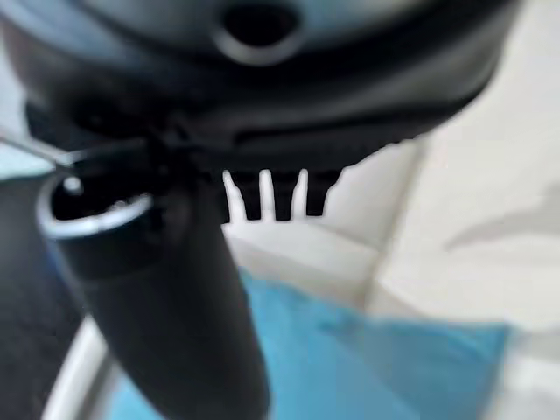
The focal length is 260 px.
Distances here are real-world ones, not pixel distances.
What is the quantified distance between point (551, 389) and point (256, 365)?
27.6 cm

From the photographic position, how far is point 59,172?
6.1 centimetres

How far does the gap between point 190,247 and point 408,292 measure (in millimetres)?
396

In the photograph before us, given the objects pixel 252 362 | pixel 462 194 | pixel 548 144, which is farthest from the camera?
pixel 462 194

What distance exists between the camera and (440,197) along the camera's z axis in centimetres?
40.6

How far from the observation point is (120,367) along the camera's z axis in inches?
2.93

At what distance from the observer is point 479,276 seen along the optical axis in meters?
0.307

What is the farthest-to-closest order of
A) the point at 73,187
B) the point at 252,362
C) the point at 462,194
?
1. the point at 462,194
2. the point at 252,362
3. the point at 73,187

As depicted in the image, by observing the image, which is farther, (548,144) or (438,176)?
(438,176)

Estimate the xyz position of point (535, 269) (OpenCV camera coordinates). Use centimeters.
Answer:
(25.3, 5.0, 25.8)

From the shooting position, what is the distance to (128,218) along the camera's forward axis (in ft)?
0.184

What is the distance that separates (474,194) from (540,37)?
245mm

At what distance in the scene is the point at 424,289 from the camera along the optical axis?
0.373m

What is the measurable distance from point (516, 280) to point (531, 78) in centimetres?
28.1

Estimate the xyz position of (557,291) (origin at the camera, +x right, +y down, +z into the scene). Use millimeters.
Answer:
(251, 66, 234)

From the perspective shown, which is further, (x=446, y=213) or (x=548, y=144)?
(x=446, y=213)

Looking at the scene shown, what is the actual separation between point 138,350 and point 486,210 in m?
0.400

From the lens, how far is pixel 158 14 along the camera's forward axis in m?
0.041

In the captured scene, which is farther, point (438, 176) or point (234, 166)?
point (438, 176)

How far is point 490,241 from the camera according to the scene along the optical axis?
31.2 cm

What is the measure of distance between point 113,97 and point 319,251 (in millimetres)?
377

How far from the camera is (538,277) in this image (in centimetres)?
25.3

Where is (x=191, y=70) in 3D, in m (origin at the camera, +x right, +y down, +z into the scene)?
(-0.016, -0.027, 0.048)
